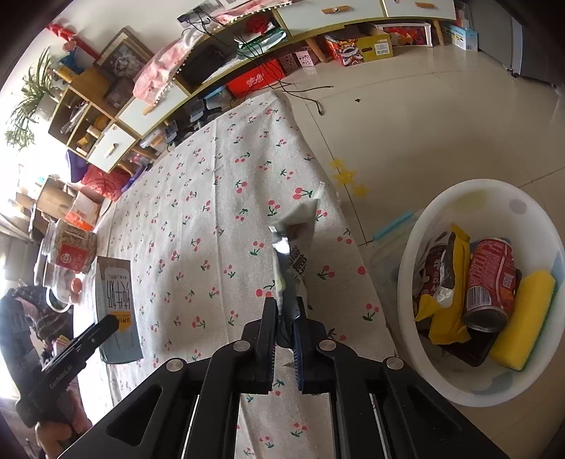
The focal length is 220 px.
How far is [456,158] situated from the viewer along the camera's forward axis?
1.341 ft

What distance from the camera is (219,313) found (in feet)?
0.573

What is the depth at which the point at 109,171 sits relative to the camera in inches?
39.21

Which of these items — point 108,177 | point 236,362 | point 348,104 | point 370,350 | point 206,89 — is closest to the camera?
point 236,362

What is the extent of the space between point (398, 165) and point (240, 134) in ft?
1.395

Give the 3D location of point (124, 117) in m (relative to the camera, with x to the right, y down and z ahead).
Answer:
(-0.815, -0.671, 0.735)

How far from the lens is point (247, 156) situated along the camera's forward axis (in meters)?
0.226

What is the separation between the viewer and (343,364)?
0.068 metres

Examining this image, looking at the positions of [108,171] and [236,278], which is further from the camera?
[108,171]

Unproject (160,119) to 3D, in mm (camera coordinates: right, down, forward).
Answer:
(-637, -667, 839)

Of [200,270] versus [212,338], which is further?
[200,270]

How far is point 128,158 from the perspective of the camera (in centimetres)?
105.4

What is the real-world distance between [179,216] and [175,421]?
23.9cm

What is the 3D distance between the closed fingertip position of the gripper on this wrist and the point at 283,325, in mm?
25

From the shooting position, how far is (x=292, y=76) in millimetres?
807

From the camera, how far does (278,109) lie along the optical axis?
245 millimetres

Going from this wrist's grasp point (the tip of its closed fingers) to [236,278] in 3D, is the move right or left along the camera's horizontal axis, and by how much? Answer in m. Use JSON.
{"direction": "left", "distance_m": 0.041}

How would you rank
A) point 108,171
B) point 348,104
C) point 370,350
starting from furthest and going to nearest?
point 108,171 → point 348,104 → point 370,350

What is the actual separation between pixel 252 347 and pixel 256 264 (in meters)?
0.102

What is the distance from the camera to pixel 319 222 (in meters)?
0.170

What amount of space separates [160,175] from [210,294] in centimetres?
24.8

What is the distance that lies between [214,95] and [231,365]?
1.152 m

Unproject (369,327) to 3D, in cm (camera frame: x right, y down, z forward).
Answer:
(5.7, 5.3, 13.0)

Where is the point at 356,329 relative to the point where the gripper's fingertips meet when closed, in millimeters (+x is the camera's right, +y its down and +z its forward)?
(48, 18, 4)

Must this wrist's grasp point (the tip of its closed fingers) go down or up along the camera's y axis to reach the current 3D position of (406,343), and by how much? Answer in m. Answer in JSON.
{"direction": "down", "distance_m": 0.028}

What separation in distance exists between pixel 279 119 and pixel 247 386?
0.269 meters

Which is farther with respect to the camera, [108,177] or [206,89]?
[108,177]
